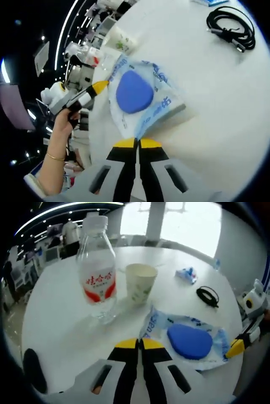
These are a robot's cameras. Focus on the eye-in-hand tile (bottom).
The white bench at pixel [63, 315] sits 0.15 metres from the camera.
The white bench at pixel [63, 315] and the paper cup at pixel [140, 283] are 0.19 metres apart.
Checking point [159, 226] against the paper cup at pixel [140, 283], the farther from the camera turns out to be point [159, 226].
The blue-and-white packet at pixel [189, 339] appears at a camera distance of 0.14 metres.
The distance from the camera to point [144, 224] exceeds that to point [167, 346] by 2.25 metres.
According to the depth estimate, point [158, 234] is 2.20 metres from the camera.
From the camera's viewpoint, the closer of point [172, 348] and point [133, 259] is point [172, 348].
